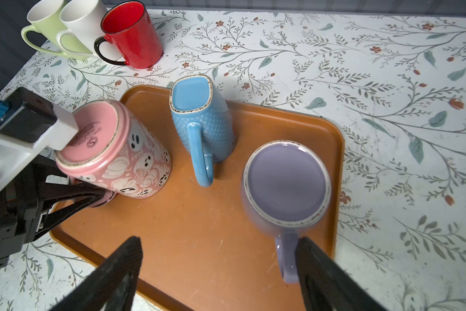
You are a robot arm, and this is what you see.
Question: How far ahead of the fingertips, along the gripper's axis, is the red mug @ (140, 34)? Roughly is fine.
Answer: approx. 0.33 m

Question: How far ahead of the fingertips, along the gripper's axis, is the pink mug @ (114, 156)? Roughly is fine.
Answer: approx. 0.10 m

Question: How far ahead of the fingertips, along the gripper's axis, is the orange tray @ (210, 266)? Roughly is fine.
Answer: approx. 0.08 m

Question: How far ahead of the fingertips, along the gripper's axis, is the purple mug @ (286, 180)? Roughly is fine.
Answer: approx. 0.07 m

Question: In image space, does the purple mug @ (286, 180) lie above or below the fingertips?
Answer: above

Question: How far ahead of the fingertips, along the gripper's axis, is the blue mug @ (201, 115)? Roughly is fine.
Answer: approx. 0.13 m

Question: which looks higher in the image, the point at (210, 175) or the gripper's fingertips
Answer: the point at (210, 175)

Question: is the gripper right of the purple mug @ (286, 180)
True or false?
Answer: false

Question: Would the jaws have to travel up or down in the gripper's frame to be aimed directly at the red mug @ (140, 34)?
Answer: up

